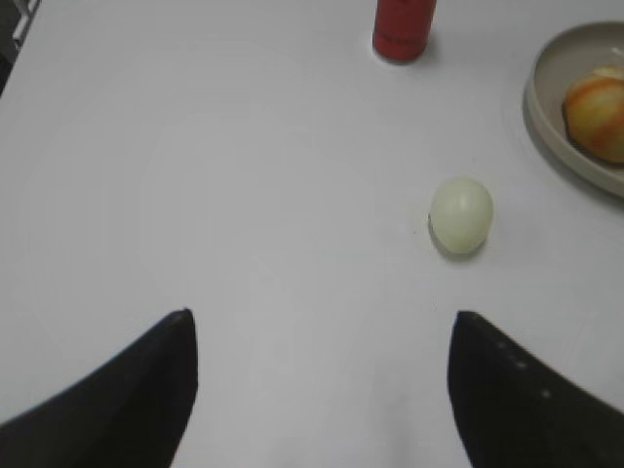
How far back from the lens is the plate seen at (552,121) in centimeters?
Maybe 45.0 centimetres.
What is the Euclidean distance between the spot at (121,432) and the spot seen at (597,117) in centimeters?
It's about 44.3 centimetres.
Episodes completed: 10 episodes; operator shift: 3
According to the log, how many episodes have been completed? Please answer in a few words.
10 episodes
Estimate depth: the spot seen at (597,117). Use centimeters.
Estimated at 40.9 centimetres.
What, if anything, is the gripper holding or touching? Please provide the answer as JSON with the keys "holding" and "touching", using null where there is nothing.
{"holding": null, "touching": null}
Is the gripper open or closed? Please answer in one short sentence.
The gripper is open.
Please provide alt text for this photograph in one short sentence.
A pale egg-shaped object, a red object and a dish holding a bread-like item rest on a white surface before two dark gripper fingers.
